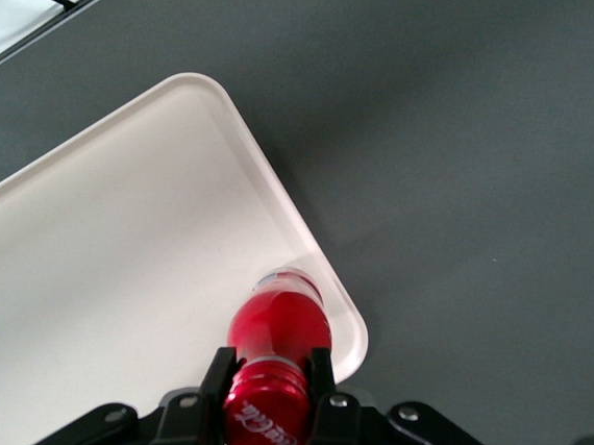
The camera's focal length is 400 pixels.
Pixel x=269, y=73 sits 32 cm from the camera.
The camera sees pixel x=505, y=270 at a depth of 31 cm.
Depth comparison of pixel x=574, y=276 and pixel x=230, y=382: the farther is pixel x=574, y=276.
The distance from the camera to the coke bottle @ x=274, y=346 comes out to 14 cm.
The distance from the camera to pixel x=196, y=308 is 31 cm.
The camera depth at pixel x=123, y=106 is 31 cm.
